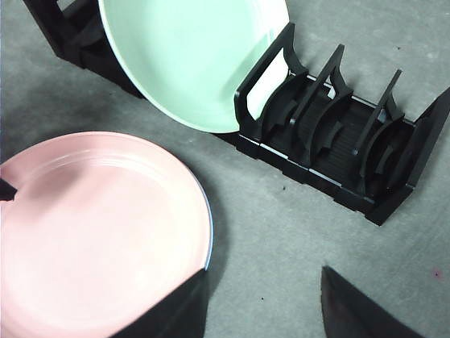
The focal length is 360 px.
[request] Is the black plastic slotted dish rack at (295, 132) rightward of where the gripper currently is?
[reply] yes
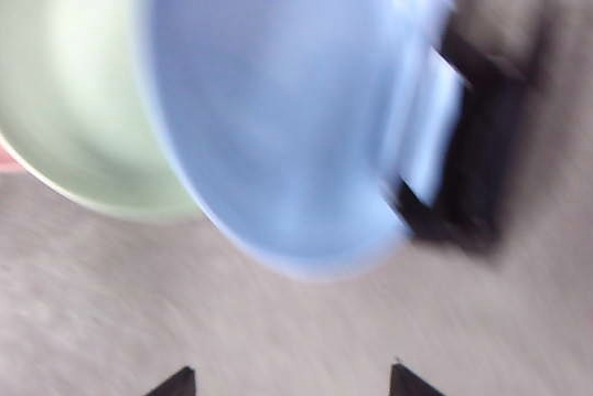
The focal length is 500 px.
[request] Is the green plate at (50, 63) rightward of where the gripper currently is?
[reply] no
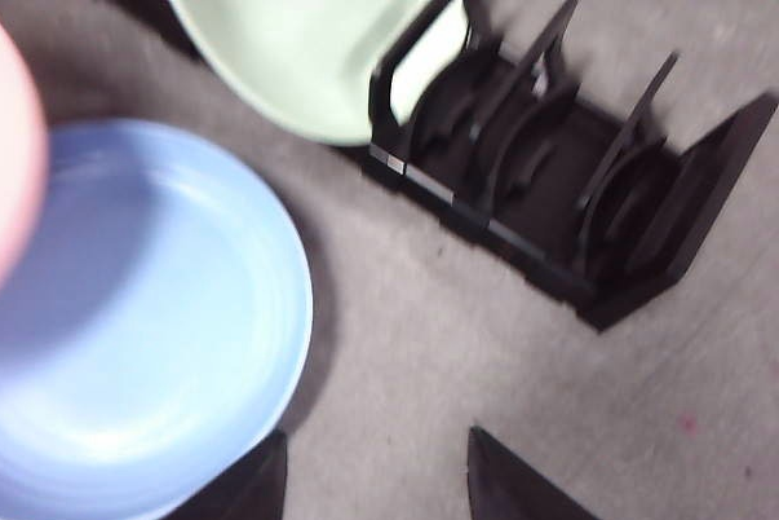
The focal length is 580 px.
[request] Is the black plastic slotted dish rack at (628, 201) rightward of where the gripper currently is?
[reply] yes
